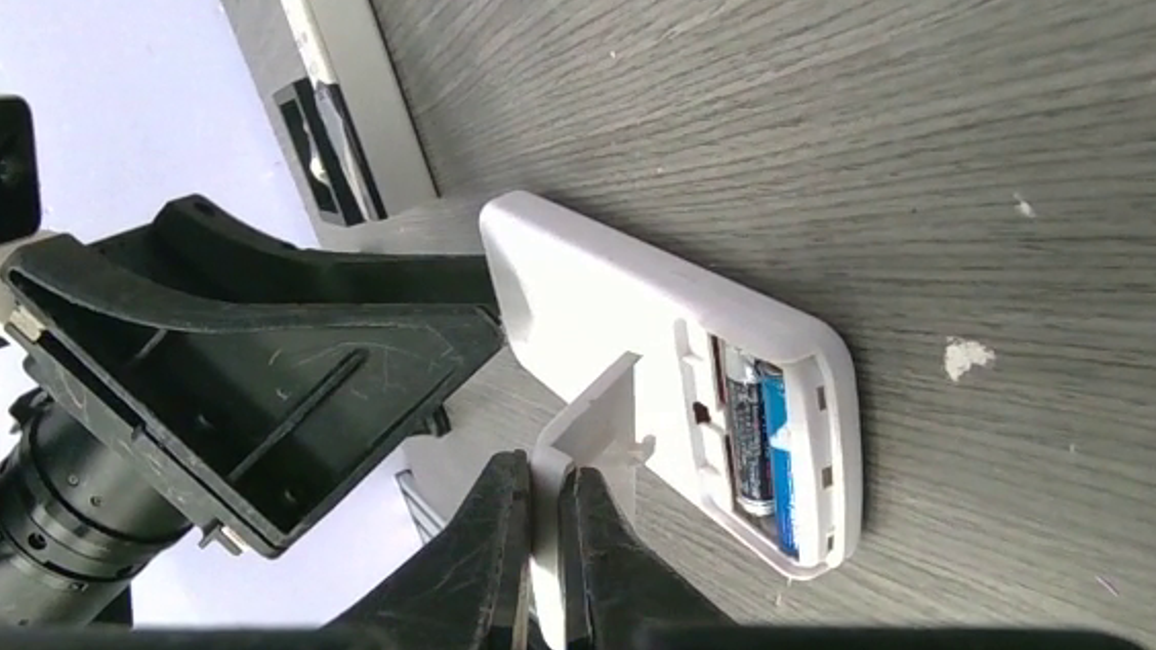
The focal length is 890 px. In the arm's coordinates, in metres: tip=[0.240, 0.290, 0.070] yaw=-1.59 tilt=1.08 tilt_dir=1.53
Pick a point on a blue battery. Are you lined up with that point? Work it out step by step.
Blue battery: pixel (769, 370)
Where the gripper would land if lowered straight down: (746, 396)
Offset right in the image ~ 0.004 m
Offset up in the image ~ 0.010 m
Image right, in the arm's axes = (cos(yaw), sin(yaw)) = (cos(-1.59), sin(-1.59)) = (-0.019, -1.000)
Image up, in the arm's axes = (-sin(yaw), cos(yaw)) = (1.000, -0.019)
Move = offset right * image right + offset up * image up = 0.004 * (-0.019, -1.000) + 0.010 * (1.000, -0.019) = (0.010, -0.004) m
Goal = tip + move = (0.240, 0.290) + (0.010, -0.004) = (0.250, 0.286) m
Length of the move = sqrt(0.010**2 + (-0.004)**2) = 0.011 m
Lined up (within 0.02 m)? 0.011 < 0.02, so yes
